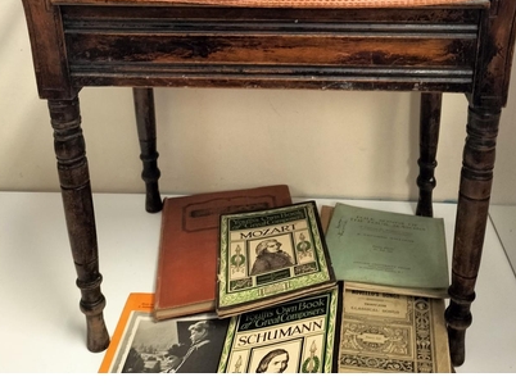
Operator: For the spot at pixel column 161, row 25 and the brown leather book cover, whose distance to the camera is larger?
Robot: The more distant is the brown leather book cover.
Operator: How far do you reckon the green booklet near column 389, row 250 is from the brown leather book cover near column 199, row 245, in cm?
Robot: It's about 27 centimetres.
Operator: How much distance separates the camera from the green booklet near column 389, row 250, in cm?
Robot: The camera is 142 centimetres from the green booklet near column 389, row 250.
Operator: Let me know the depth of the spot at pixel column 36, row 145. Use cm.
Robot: Depth: 160 centimetres.
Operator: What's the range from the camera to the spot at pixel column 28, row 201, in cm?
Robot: 160 centimetres or so.
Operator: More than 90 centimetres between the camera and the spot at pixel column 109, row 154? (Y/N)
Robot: Y.
